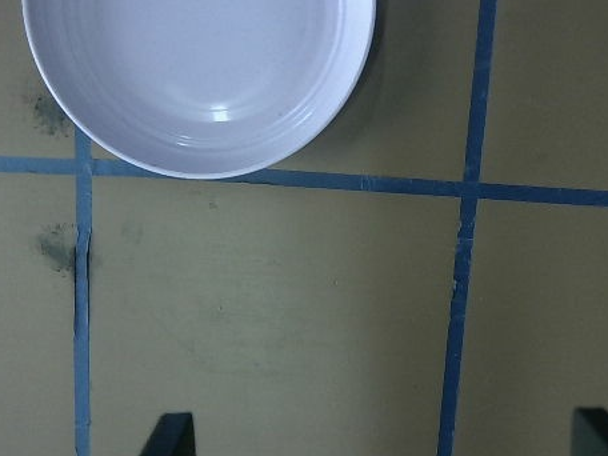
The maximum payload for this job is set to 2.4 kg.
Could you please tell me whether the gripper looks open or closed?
It looks open.
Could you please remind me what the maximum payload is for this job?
The maximum payload for this job is 2.4 kg.
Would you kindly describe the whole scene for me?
A pale, empty, round dish sits at the top left of a tan surface, partly cut off by the edge of the photo. Blue lines cross the surface to form a grid, and there are a couple of dark smudges near the left side. Two dark gripper tips are just visible along the bottom.
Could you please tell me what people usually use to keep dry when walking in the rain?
An umbrella or a raincoat.
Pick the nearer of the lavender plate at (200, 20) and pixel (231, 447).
the lavender plate at (200, 20)
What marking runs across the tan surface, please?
A grid of blue lines.
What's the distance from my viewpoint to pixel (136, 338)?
16.2 inches
